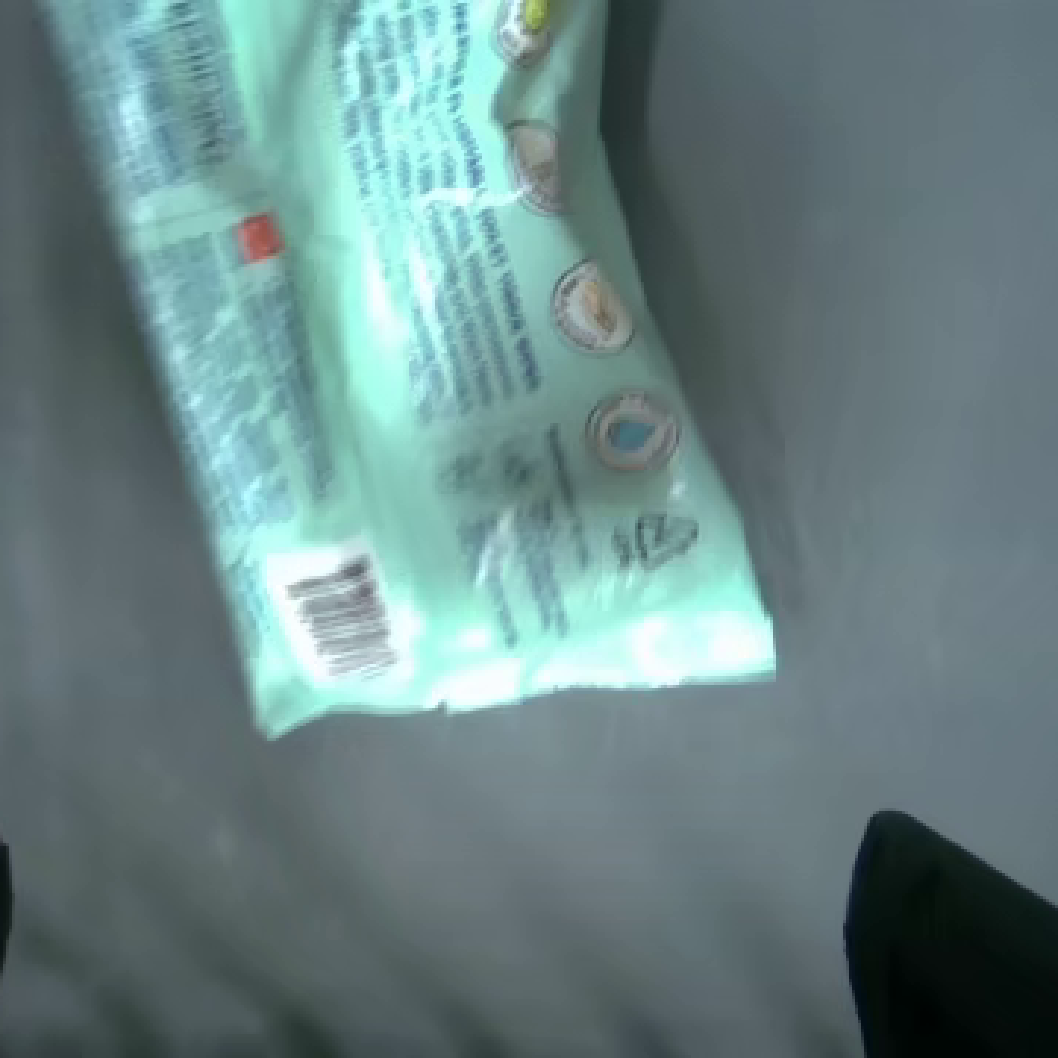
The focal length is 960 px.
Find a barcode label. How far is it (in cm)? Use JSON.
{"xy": [327, 583], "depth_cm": 14.4}
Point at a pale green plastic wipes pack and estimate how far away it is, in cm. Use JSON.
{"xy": [456, 483], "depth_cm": 13.7}
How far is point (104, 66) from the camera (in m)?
0.125
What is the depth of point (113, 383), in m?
0.157
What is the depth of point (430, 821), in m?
0.179
